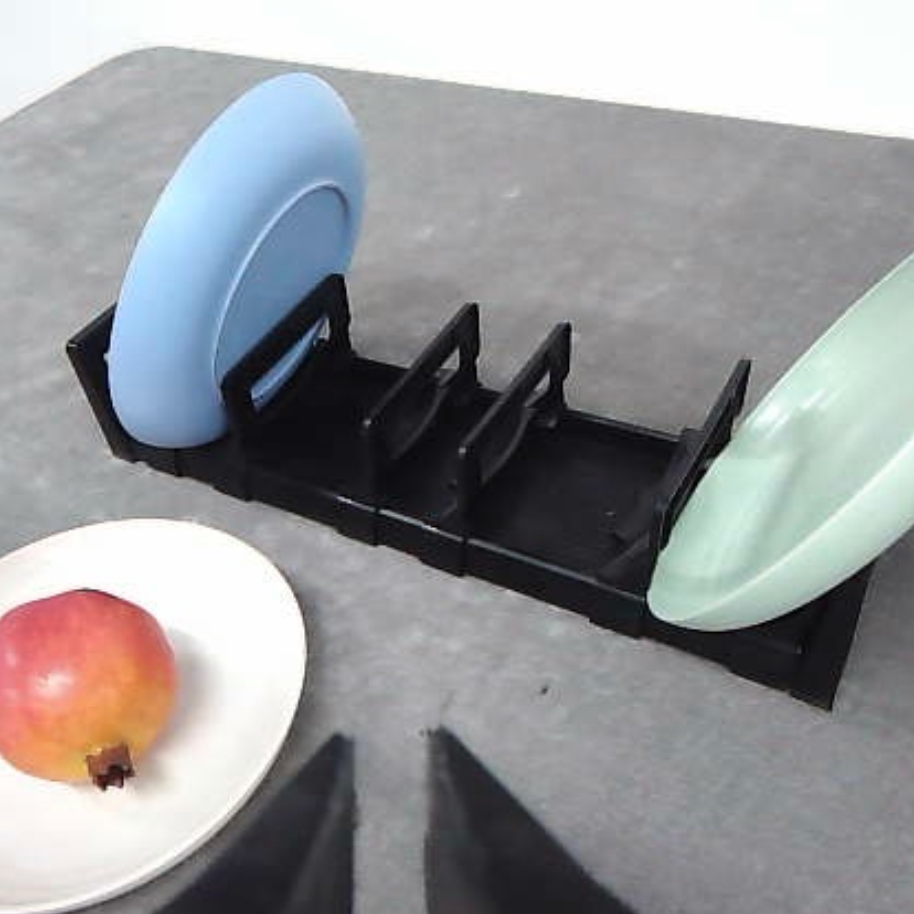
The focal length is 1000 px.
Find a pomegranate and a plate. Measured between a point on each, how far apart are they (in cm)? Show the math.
Pomegranate: at (76, 683), depth ≈ 38.5 cm
Plate: at (226, 641), depth ≈ 46.8 cm
Gap in the image plane ≈ 4.5 cm
Depth gap = 46.8 - 38.5 = 8.3 cm
Straight-line distance = √(gap in the image plane² + depth gap²) = √(4.5² + 8.3²) = 9.4 cm
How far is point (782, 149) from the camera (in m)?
0.724
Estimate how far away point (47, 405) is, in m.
0.639
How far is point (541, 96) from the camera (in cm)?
84.7
